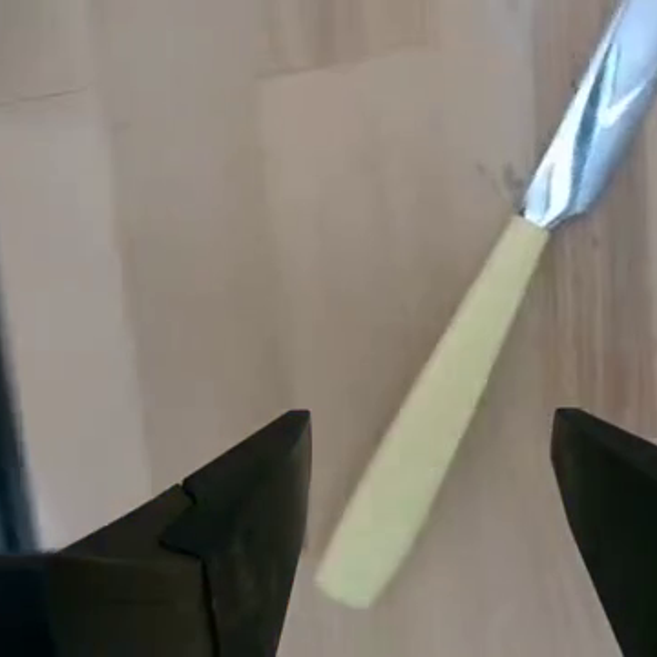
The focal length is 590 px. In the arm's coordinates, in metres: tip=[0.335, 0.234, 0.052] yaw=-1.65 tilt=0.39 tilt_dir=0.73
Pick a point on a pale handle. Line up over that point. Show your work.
Pale handle: pixel (429, 433)
Going straight down, the gripper lands at: (460, 394)
Offset right in the picture ≈ -0.008 m
Offset up in the picture ≈ -0.010 m
Picture right, in the arm's axes = (cos(yaw), sin(yaw)) = (cos(-1.65), sin(-1.65)) = (-0.079, -0.997)
Picture up, in the arm's axes = (-sin(yaw), cos(yaw)) = (0.997, -0.079)
Move = offset right × picture right + offset up × picture up = -0.008 × (-0.079, -0.997) + (-0.010) × (0.997, -0.079) = (-0.009, 0.009) m
Target = tip + move = (0.335, 0.234) + (-0.009, 0.009) = (0.326, 0.243) m
Distance to move = √((-0.009)² + 0.009²) = 0.013 m
Lined up already (within 0.02 m)? 0.013 < 0.02, so yes
